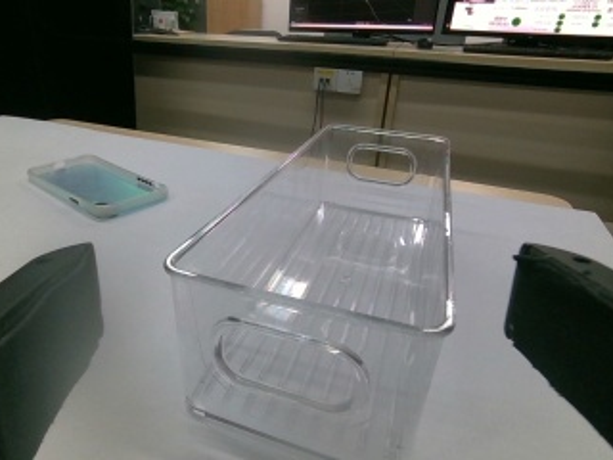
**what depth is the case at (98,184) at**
0.39 meters

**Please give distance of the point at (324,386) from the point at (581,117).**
1.55 meters

